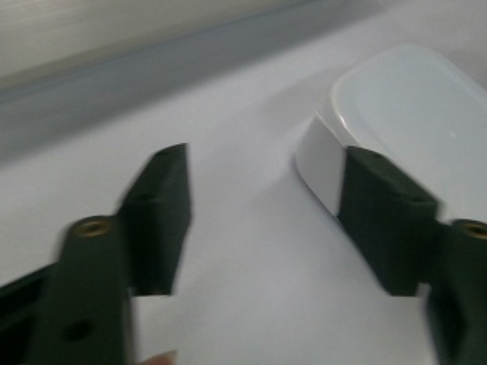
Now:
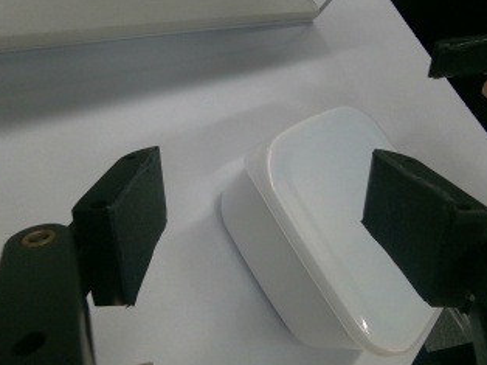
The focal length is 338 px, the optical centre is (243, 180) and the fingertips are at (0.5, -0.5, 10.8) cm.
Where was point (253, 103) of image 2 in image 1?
[312, 68]
